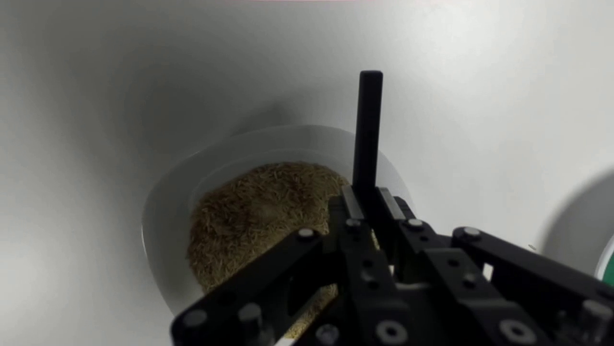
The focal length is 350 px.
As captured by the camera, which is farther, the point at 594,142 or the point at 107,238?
the point at 107,238

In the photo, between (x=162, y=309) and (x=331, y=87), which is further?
(x=162, y=309)

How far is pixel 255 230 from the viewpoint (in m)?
0.299

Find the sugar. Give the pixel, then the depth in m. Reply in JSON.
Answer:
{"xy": [269, 211], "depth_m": 0.298}

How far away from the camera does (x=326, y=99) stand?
10.63 inches

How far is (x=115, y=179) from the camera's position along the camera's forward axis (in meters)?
0.296

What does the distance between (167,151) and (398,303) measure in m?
0.250

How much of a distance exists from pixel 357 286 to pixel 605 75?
28.6 cm

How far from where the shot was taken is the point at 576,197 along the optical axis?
11.35 inches

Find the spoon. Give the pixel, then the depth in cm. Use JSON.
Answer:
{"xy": [368, 125], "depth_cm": 15.7}

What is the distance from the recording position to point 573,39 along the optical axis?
0.251 m

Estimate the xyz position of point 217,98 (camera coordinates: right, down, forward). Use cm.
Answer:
(-7.1, -5.8, 27.2)

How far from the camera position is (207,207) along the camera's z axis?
289 millimetres

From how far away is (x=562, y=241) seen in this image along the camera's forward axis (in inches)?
11.84

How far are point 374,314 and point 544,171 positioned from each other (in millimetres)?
271

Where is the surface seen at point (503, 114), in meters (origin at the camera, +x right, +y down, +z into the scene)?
(0.151, -0.046, 0.269)

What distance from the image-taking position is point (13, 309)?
1.119 ft

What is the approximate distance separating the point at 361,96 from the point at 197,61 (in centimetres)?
16.1

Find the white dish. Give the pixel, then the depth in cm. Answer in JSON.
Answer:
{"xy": [163, 230], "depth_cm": 29.1}

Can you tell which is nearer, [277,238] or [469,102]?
[469,102]
